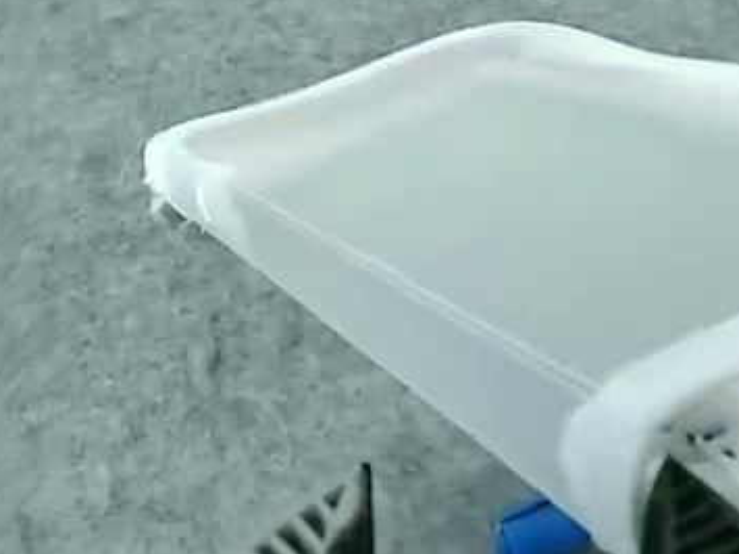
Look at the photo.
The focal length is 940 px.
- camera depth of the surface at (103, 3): 31.8 cm
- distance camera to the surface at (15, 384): 24.9 cm
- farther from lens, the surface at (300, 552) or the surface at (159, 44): the surface at (159, 44)
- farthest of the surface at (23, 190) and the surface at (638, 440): the surface at (23, 190)
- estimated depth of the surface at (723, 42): 27.6 cm
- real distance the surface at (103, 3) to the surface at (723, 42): 19.4 cm
